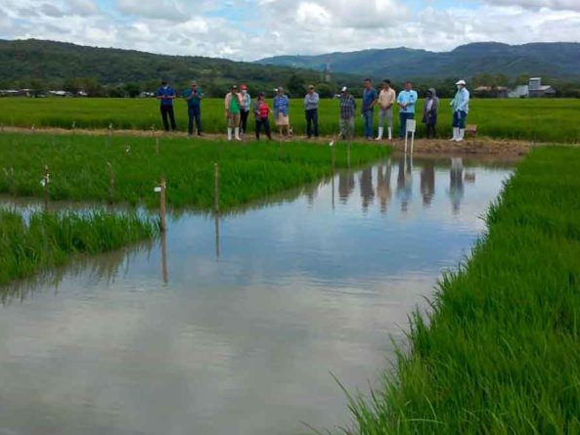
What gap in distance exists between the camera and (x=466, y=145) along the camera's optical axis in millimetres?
16950

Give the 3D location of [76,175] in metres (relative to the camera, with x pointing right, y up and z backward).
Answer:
(-2.94, 0.58, -10.16)

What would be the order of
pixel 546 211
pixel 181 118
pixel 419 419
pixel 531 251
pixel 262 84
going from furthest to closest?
pixel 262 84, pixel 181 118, pixel 546 211, pixel 531 251, pixel 419 419

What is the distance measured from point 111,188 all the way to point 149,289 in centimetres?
377

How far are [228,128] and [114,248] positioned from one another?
33.5 feet

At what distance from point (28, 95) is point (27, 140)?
3443cm

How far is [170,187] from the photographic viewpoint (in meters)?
9.72

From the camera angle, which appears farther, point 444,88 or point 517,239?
point 444,88

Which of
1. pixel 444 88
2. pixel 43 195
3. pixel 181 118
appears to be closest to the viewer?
pixel 43 195

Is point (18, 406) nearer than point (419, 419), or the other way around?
point (419, 419)

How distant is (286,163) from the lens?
12.0m

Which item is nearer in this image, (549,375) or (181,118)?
(549,375)

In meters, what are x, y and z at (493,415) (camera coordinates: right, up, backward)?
(0.72, -0.71, -2.61)

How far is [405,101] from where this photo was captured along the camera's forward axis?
16088mm

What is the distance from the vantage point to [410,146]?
54.2 ft

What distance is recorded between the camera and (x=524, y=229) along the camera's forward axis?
6.13m

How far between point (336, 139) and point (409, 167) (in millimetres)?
4059

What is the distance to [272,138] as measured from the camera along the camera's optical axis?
17.8 metres

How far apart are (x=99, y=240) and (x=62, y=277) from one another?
0.84m

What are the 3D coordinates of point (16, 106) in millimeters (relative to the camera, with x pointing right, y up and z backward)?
(-10932, 4452, -29424)

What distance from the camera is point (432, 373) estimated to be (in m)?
3.40

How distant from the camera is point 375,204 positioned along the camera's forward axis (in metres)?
9.74

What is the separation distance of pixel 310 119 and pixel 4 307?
508 inches
